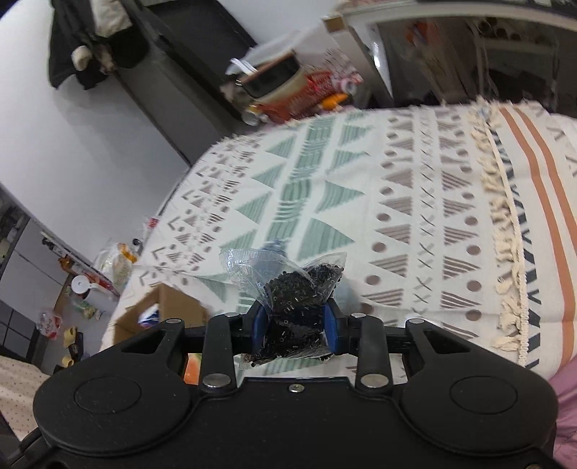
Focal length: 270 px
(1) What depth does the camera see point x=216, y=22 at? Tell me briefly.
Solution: The distance from the camera to point x=216, y=22 is 27.7 inches.
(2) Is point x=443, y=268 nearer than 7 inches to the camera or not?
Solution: no
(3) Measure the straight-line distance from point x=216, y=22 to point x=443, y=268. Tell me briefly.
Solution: The distance separating point x=216, y=22 and point x=443, y=268 is roughly 40.1 inches.
